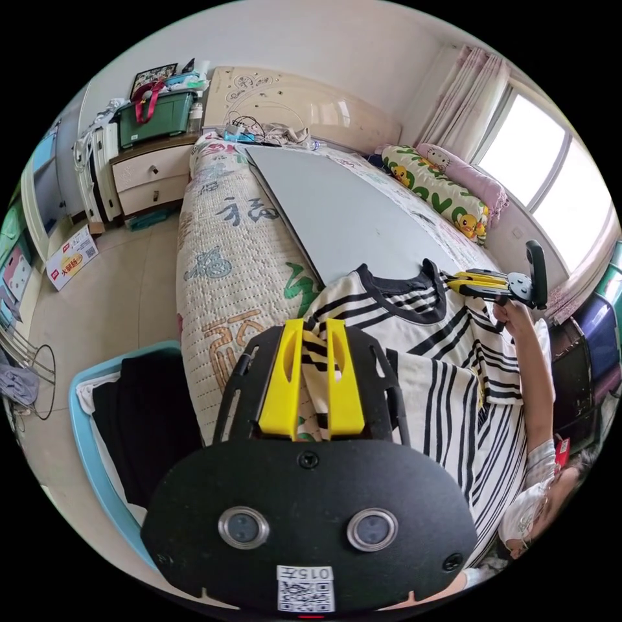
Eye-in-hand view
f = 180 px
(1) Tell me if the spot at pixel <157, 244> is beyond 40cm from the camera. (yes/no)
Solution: yes
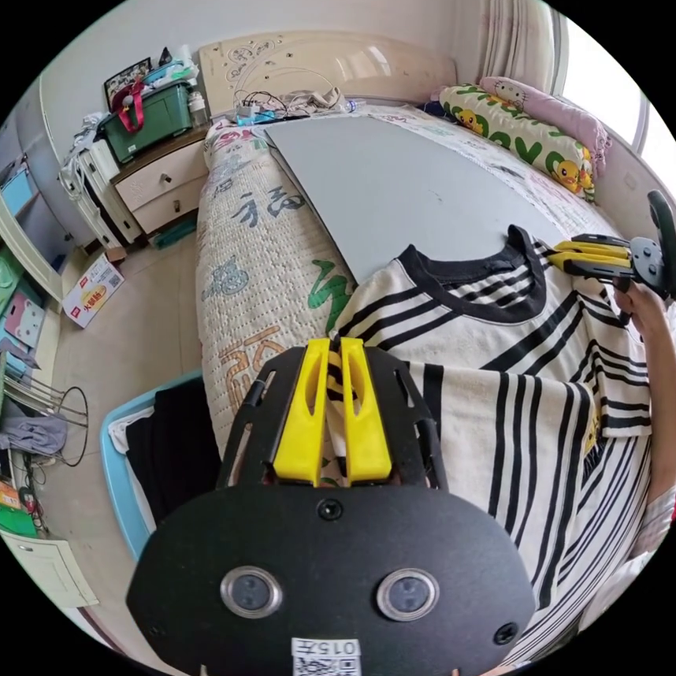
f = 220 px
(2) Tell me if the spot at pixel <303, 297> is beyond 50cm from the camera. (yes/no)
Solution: no
